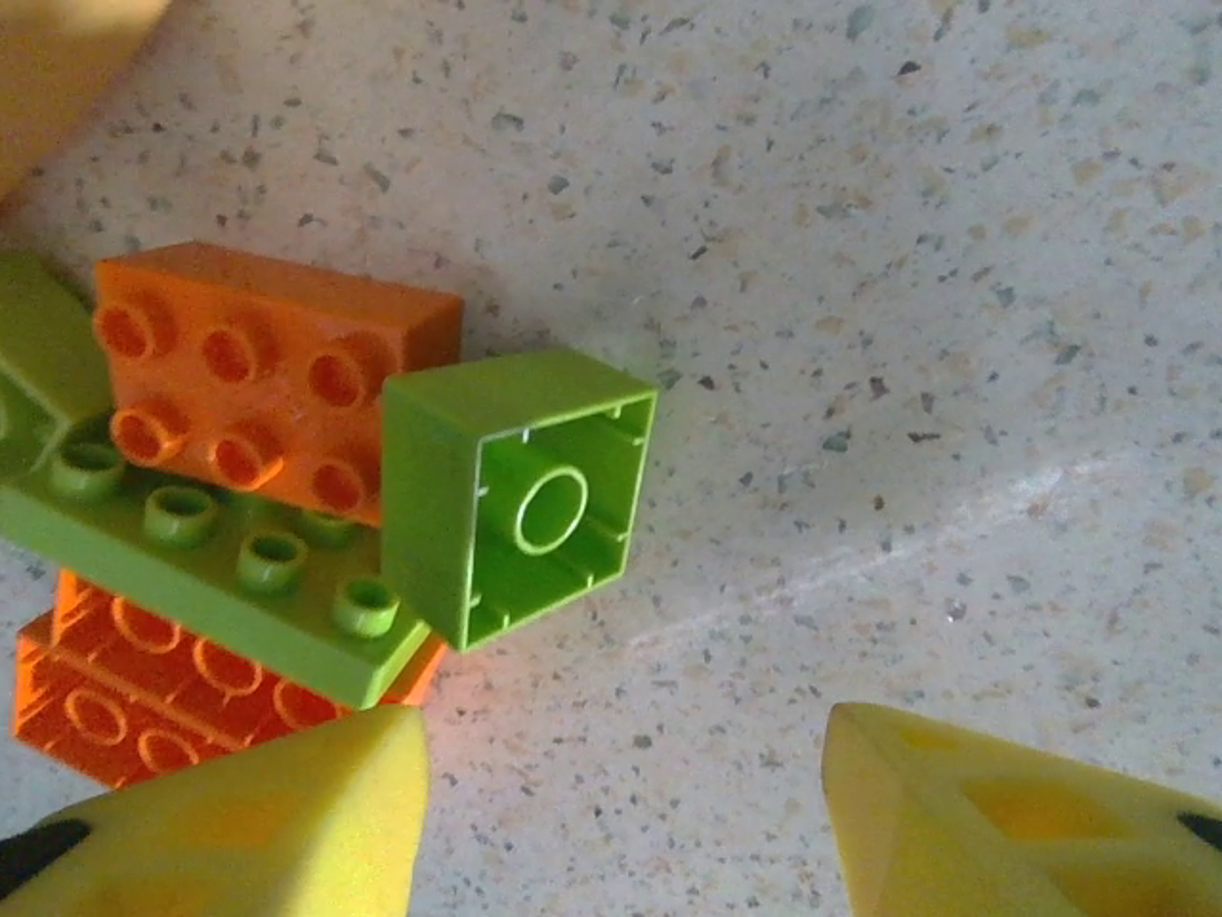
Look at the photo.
(1) If this photo were printed and then turned round through a full circle, which side would the orange brick @ [252, 362] be on, right or left?
Solution: left
(2) Sweeping your eyes across from the left edge, would the orange brick @ [252, 362] be seen before or after the midpoint?
Solution: before
